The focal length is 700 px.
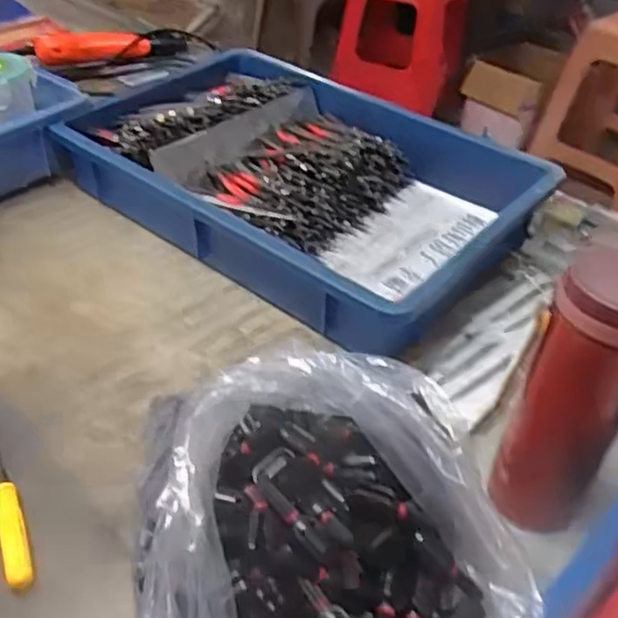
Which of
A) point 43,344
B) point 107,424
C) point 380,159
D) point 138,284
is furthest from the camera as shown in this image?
point 380,159

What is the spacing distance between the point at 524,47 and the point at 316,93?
1.780 metres

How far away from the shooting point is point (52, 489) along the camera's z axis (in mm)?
458

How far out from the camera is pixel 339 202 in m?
0.675

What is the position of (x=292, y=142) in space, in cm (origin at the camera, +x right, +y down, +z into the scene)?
(-1.7, -17.0, 70.8)

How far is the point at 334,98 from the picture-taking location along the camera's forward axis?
0.760 m

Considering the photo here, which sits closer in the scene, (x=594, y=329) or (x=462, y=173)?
(x=594, y=329)

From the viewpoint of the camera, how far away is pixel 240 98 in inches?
29.64

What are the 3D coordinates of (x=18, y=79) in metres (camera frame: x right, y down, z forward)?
(-0.289, -0.228, 0.681)

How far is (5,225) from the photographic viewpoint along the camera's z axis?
0.661 meters

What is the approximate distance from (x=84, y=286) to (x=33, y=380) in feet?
0.374

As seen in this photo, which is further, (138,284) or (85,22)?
(85,22)

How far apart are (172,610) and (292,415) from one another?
0.353 feet

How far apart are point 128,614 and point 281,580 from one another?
133mm

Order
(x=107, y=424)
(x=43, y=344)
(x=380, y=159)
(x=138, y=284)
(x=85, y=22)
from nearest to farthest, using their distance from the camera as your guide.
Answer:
1. (x=107, y=424)
2. (x=43, y=344)
3. (x=138, y=284)
4. (x=380, y=159)
5. (x=85, y=22)

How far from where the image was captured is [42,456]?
47.7cm

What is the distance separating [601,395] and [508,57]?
2.168 m

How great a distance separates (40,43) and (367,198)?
56.2 cm

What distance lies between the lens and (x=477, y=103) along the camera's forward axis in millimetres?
2101

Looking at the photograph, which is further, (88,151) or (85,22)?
(85,22)

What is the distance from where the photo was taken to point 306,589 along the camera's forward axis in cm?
31.0

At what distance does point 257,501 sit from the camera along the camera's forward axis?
12.73 inches

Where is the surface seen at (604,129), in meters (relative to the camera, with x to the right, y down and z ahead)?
(0.907, -0.551, 2.175)
